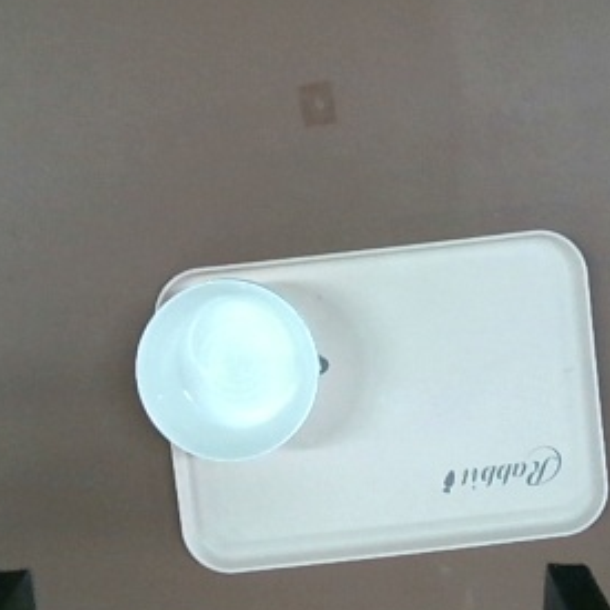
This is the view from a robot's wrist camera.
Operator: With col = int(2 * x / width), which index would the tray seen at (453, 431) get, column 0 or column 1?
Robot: column 1
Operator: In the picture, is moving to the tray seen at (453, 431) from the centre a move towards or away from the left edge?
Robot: away from
